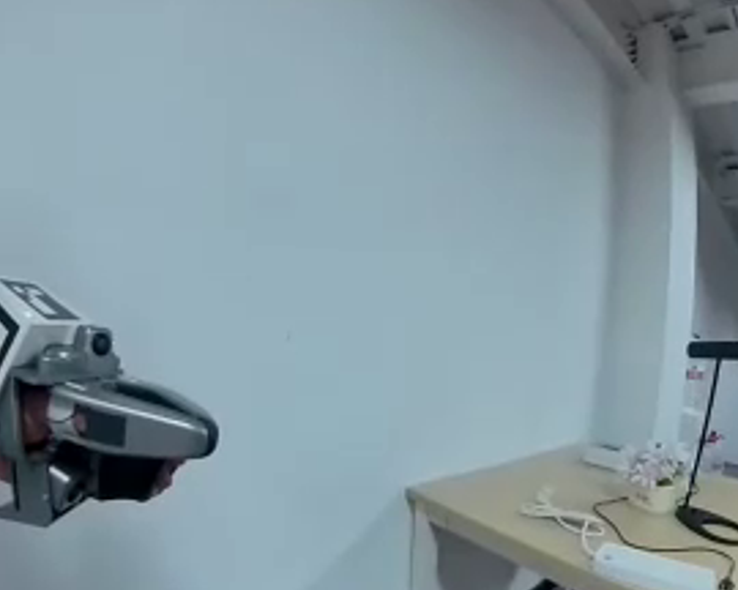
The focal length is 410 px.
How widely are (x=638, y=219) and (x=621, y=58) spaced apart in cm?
80.2

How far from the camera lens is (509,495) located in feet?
3.165

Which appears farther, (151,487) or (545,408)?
(545,408)

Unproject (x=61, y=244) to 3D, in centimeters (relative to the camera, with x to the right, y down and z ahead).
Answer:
(-51.7, -10.7, 64.9)

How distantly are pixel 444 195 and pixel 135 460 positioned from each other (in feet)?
3.400

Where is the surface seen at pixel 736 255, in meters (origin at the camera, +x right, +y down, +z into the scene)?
(4.546, -0.770, 4.126)

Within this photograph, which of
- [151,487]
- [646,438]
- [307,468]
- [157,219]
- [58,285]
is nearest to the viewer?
[151,487]

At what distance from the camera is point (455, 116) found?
1.201 meters

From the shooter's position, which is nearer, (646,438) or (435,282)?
(435,282)

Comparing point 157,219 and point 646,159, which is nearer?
point 157,219

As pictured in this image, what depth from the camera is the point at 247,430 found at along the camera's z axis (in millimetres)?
804

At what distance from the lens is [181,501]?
711 millimetres

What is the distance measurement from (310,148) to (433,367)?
2.045 ft

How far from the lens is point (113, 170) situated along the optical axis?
0.705 m

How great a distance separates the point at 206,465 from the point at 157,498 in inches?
4.46

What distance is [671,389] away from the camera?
1.712 metres

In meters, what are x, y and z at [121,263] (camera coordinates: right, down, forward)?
(-0.434, -0.070, 0.705)

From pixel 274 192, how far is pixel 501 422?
97.3 centimetres

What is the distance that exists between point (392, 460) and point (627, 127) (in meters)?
2.044

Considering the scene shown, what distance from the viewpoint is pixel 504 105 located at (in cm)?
133.9

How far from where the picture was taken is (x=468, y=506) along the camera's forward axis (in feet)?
2.898

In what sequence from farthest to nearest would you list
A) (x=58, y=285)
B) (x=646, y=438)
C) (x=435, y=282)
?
(x=646, y=438), (x=435, y=282), (x=58, y=285)

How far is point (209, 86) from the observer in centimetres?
80.9
